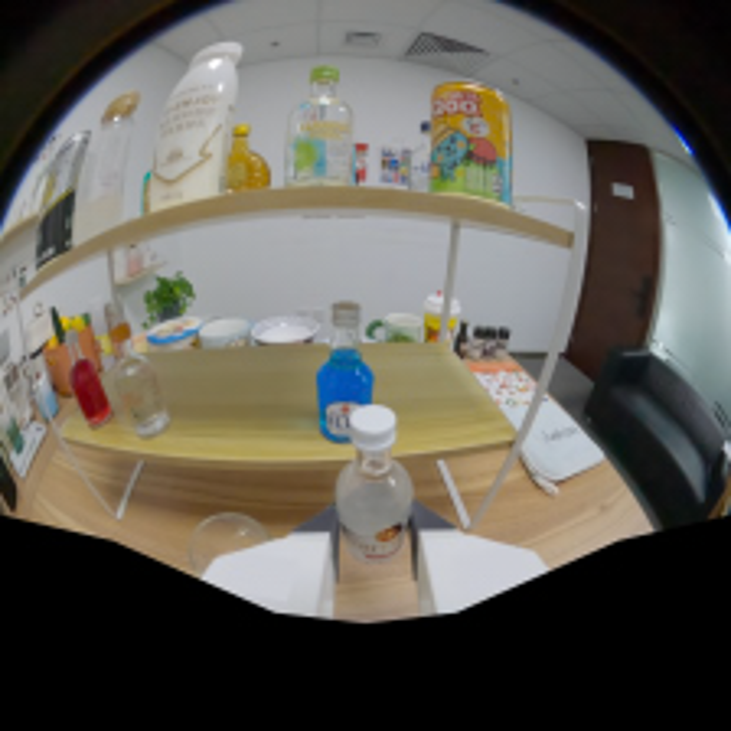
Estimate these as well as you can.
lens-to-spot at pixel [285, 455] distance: 0.19 meters.
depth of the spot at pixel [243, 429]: 0.21 meters.
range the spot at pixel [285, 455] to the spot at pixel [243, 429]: 0.05 meters.
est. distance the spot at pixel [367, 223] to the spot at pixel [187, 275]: 1.34 meters.
